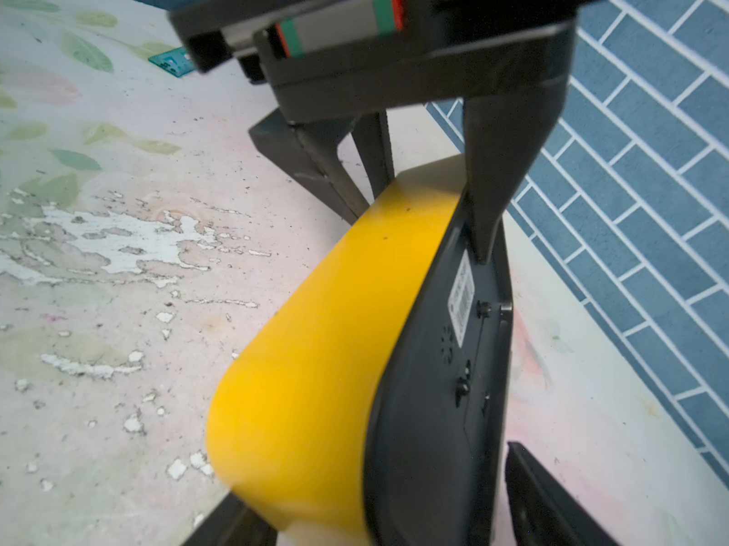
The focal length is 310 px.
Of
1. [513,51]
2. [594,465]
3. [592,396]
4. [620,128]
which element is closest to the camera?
[513,51]

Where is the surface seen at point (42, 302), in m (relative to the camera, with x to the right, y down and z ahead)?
(-0.171, 0.015, 0.176)

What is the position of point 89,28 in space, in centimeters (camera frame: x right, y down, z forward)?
(-26.5, -22.1, 32.5)

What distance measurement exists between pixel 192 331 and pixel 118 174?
0.436 feet

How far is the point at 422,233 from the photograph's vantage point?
0.322 feet

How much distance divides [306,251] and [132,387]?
0.15 metres

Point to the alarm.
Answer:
[323, 341]

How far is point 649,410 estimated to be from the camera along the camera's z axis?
1.194 ft

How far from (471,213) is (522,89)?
0.04 m

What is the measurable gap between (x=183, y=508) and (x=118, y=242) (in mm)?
155

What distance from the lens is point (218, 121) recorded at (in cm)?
32.5

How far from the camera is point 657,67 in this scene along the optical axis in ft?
1.17

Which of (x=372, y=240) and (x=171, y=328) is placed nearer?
(x=372, y=240)

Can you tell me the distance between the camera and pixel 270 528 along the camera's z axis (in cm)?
8.2

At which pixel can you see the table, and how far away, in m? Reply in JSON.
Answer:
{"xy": [87, 283], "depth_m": 0.189}

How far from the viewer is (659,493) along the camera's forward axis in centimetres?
28.5

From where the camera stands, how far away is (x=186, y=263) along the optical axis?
221mm

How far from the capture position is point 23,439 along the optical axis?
0.14 metres

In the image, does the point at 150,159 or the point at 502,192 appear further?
the point at 150,159
